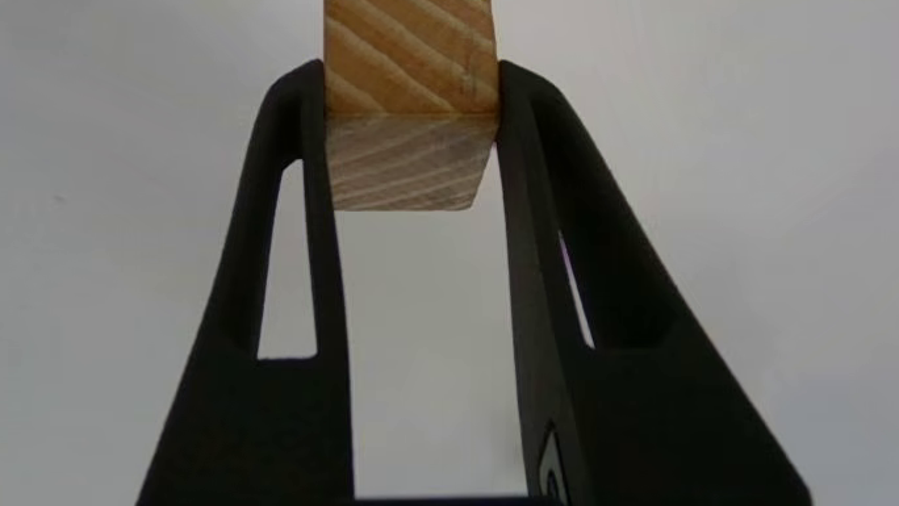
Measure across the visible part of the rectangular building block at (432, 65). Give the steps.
Real size ≈ 2.5 cm
Opposite edges: (324, 69), (497, 63)
Size in the image = √((497 - 324)² + (69 - 63)²) = 173 px
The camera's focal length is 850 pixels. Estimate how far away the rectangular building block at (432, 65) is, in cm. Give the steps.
Depth = focal length · real size / size in the image = 850 · 2.5 / 173 = 12.3 cm
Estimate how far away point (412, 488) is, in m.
0.358
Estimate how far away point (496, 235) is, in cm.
33.8
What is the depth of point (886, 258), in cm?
38.7
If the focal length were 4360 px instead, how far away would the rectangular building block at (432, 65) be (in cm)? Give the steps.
Depth = focal length · real size / size in the image = 4360 · 2.5 / 173 = 63.0 cm
